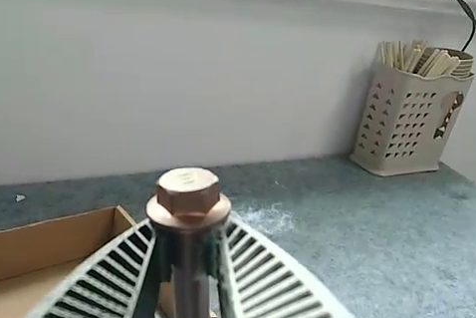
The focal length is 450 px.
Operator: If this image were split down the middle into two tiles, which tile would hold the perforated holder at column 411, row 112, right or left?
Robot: right
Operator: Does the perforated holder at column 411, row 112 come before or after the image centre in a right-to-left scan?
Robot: before
